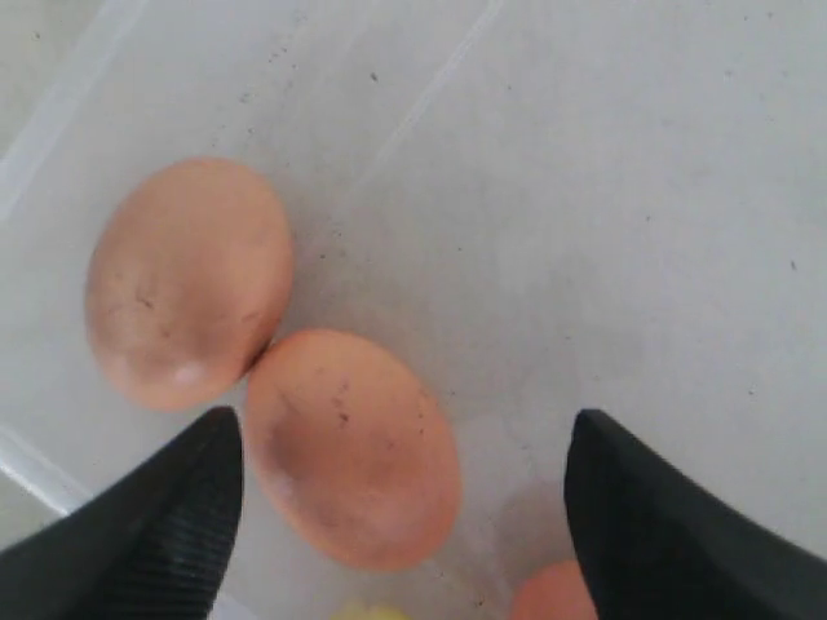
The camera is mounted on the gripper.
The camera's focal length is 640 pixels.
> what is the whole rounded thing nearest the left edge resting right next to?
another orange egg-shaped object
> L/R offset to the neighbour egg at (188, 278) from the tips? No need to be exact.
45 millimeters left
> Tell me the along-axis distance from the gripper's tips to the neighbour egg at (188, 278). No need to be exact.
21 millimeters
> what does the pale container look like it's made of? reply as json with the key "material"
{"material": "plastic"}
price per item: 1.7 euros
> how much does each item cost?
1.7 euros
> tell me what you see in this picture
a close-up looking down into a pale, speckled container with a few orange egg-shaped objects, a bit of something yellow at the bottom edge and two dark gripper fingers in front.
